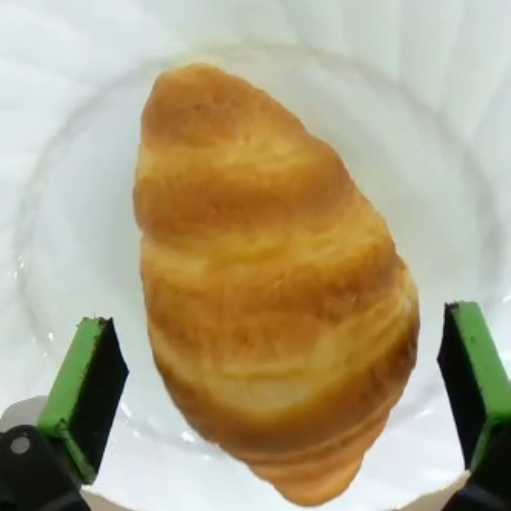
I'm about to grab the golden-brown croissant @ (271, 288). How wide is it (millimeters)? 64mm
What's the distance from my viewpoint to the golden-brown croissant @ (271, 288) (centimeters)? 11.6cm
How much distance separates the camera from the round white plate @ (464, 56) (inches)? 4.9in
